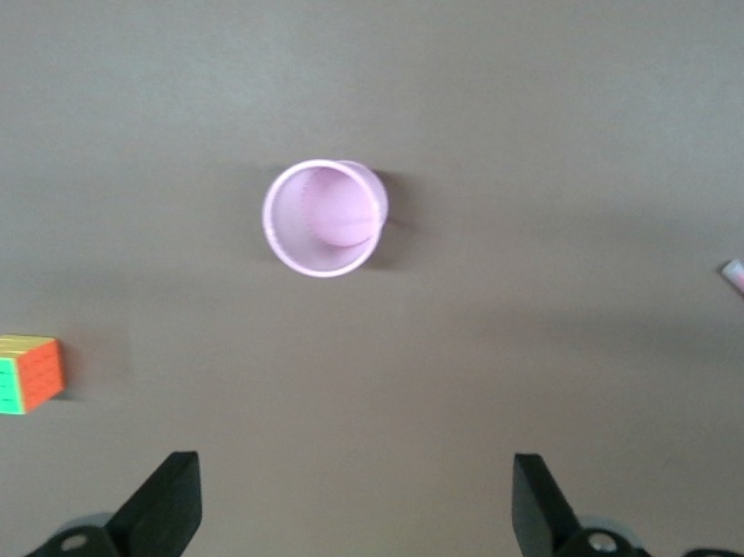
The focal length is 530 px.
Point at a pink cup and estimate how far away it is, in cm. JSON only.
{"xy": [324, 211], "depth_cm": 49.9}
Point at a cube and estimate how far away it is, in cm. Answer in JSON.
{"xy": [10, 375], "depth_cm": 50.7}
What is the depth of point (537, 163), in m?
0.473
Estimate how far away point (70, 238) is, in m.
0.529
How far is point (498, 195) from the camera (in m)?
0.483
